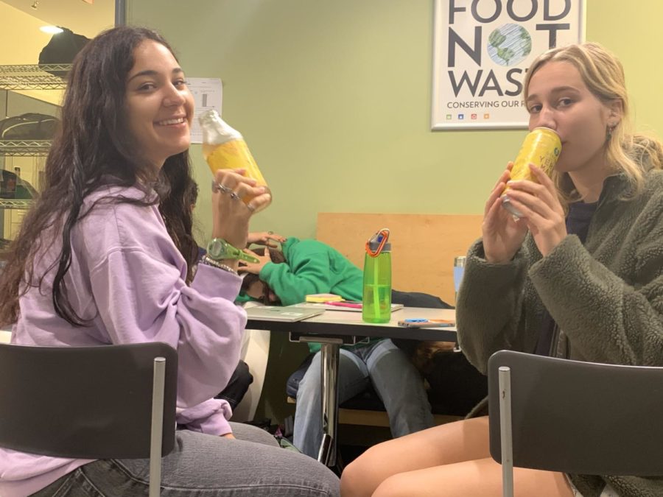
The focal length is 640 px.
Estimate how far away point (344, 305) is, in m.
2.185
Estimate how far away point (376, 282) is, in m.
1.853
